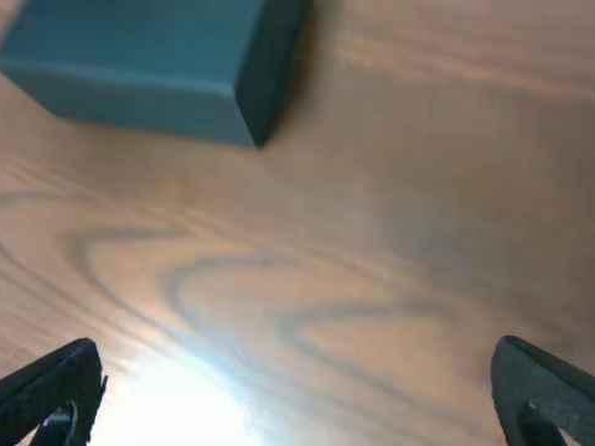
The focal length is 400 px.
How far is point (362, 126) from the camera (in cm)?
32.7
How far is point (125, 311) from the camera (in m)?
0.313
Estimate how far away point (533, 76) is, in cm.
31.4
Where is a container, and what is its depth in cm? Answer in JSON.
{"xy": [146, 56], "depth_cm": 27.4}
